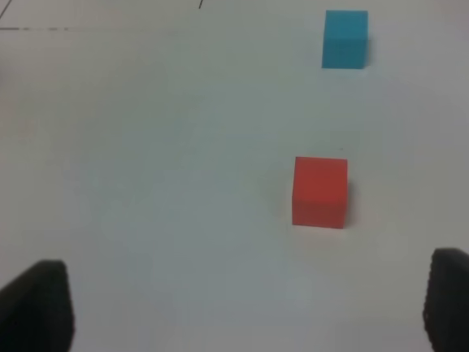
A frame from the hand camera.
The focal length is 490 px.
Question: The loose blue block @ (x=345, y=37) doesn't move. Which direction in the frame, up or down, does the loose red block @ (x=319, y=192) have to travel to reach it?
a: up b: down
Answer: a: up

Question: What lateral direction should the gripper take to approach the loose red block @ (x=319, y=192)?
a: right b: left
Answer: a: right

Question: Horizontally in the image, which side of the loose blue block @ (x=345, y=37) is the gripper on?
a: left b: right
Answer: a: left

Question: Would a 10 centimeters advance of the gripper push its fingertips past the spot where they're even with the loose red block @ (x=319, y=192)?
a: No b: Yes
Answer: a: No

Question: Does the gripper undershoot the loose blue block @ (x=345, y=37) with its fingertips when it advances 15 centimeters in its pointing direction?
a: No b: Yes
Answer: b: Yes

